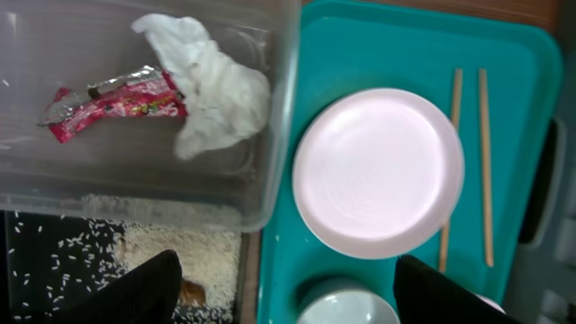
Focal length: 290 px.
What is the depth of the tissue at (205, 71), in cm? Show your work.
True size ≈ 12.1 cm
Endpoints: (187, 17), (230, 145)
Size in the image = √((230 - 187)² + (145 - 17)²) = 135 px
Distance from the camera = focal length × true size / size in the image = 290 × 12.1 / 135 = 26.0 cm
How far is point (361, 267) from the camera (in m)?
0.352
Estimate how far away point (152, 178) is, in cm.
30.9
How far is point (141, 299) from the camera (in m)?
0.071
